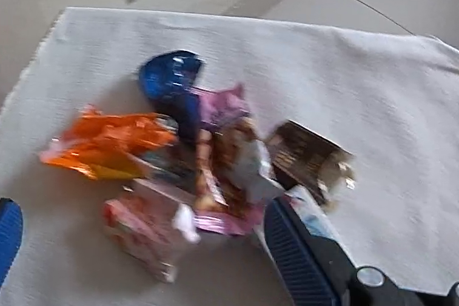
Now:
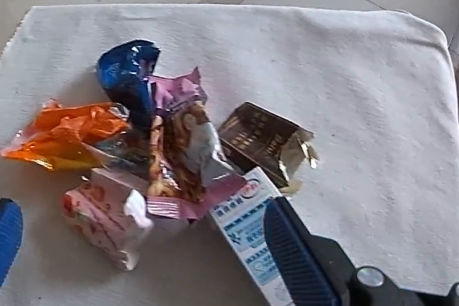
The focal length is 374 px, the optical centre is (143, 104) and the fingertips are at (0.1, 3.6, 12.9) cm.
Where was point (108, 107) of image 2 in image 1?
[154, 118]
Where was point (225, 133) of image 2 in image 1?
[268, 150]
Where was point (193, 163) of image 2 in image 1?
[239, 179]
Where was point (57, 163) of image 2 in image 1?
[100, 172]
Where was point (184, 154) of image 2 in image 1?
[229, 170]
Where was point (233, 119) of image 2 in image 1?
[276, 136]
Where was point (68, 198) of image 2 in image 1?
[109, 207]
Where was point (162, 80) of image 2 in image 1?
[205, 93]
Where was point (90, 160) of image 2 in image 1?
[134, 171]
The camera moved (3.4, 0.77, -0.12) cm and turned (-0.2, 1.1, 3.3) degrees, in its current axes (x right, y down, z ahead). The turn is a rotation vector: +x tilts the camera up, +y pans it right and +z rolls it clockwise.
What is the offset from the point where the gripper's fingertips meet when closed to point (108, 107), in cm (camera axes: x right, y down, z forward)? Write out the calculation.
Same point in image 1: (154, 118)
Lens distortion: small
Without the rotation = (154, 118) rotated by (0.2, -1.1, -3.3) degrees = (148, 116)
Disparity in x = 148 − 108 = 40 px
Pixels from centre = 148 − 143 = 5 px
Depth = (focal length × move right − pixels from centre × move ahead) ÷ disparity = (374 × 3.4 − 5 × (-0.12)) ÷ 40 = (1271.6 − (-0.6)) ÷ 40 = 1272.2 ÷ 40 = 31.8 cm
Right of the camera = (x − centre x) × depth ÷ focal length = (108 − 143) × 31.8 ÷ 374 = -3.0 cm
Down from the camera = (y − centre y) × depth ÷ focal length = (107 − 104) × 31.8 ÷ 374 = 0.3 cm
From the fingertips = (right, down, depth) − fingertips = (-3.0, 0.3, 31.8) − (0.1, 3.6, 12.9) = (-3.1, -3.3, 18.9) cm
Between the fingers? no
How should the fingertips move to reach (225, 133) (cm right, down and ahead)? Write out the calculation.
Same point in image 1: (268, 150)
Lens distortion: too large to triangulate
Estimated depth ≈ 30.5 cm
Right of the camera = (x − centre x) × depth ÷ focal length = (225 − 143) × 30.5 ÷ 374 = 6.7 cm
Down from the camera = (y − centre y) × depth ÷ focal length = (133 − 104) × 30.5 ÷ 374 = 2.4 cm
From the fingertips = (right, down, depth) − fingertips = (6.7, 2.4, 30.5) − (0.1, 3.6, 12.9) = (6.6, -1.2, 17.6) cm
Between the fingers? no
